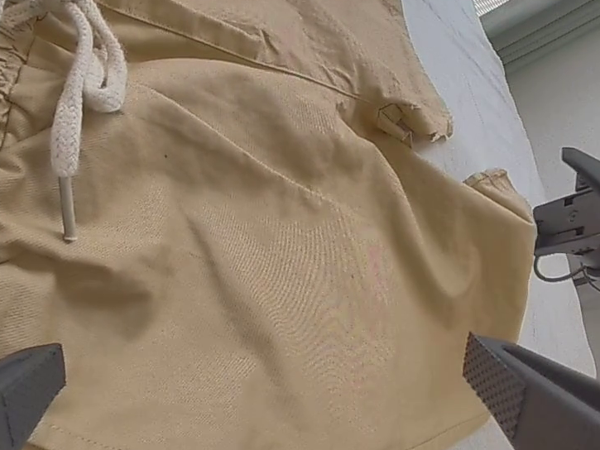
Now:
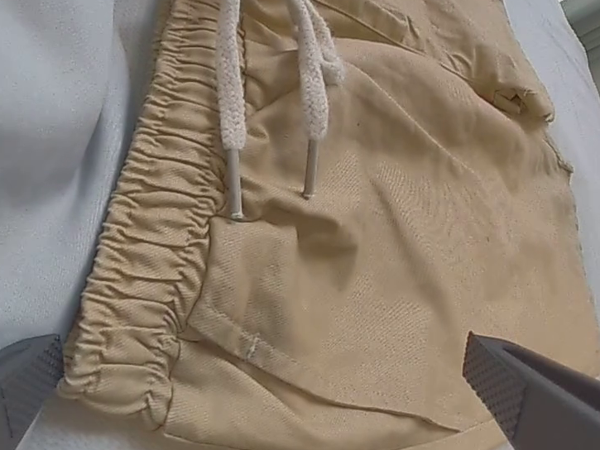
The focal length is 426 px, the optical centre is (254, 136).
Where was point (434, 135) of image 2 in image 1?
[275, 165]
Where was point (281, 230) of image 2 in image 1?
[33, 275]
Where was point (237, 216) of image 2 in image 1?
out of view
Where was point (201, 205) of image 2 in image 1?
out of view
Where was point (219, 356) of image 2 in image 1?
out of view
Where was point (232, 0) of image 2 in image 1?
out of view
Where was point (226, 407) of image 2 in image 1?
out of view
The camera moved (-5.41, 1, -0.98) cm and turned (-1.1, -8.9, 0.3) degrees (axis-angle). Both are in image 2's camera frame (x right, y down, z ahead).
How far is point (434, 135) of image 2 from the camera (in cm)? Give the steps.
Same point in image 1: (275, 165)
Lens distortion: too large to triangulate
Estimated depth: about 23.1 cm
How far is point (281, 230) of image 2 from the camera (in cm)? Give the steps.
Same point in image 1: (33, 275)
Lens distortion: too large to triangulate
Estimated depth: about 13.0 cm
